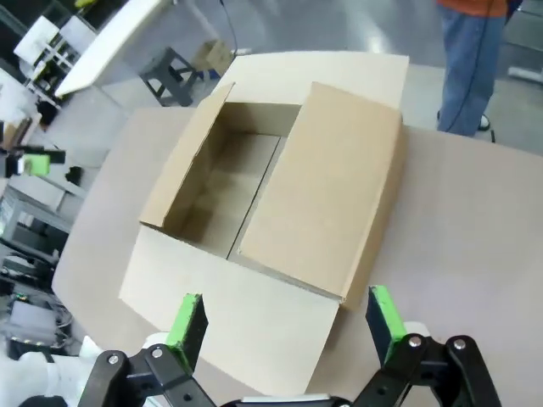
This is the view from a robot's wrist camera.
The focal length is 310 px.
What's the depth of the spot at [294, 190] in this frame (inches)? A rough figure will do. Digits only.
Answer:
13
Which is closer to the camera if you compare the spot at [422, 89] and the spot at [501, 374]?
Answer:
spot at [501, 374]
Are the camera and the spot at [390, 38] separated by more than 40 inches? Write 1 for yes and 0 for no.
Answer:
1
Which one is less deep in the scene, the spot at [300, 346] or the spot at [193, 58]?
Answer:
spot at [300, 346]
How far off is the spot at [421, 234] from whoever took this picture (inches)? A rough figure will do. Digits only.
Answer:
15
